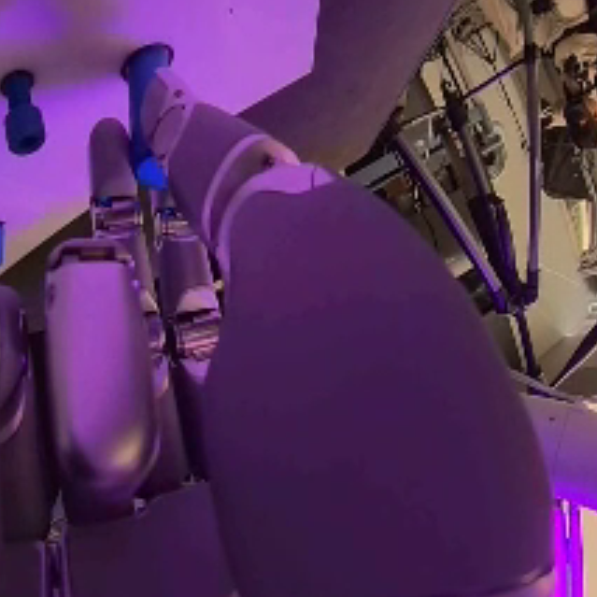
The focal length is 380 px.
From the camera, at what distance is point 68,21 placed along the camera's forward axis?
0.282 feet

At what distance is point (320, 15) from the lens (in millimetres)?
178

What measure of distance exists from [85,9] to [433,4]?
23.4 centimetres

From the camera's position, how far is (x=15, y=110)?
0.09 m

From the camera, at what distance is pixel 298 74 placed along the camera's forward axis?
0.22 meters

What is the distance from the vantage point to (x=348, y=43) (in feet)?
0.74

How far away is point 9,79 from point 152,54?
5.2 cm

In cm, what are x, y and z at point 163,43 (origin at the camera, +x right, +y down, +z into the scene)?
(-5.1, -7.9, 12.4)

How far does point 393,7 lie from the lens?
0.21m

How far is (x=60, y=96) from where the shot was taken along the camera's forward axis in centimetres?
11.2

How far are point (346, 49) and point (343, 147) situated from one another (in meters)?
0.25

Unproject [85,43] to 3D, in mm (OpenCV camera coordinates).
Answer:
(-69, -67, 98)

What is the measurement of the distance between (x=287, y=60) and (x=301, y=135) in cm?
14.8

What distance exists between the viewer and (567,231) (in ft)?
8.45

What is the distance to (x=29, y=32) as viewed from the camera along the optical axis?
0.08 m

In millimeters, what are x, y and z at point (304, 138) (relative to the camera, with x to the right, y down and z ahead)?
(7, -126, 357)

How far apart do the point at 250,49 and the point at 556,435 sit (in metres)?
0.44
